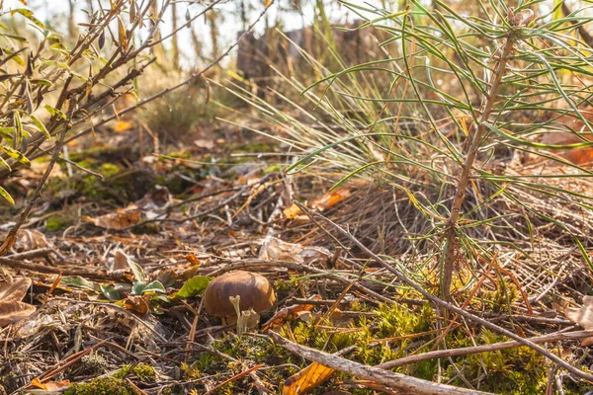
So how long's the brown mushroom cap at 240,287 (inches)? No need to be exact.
2 in

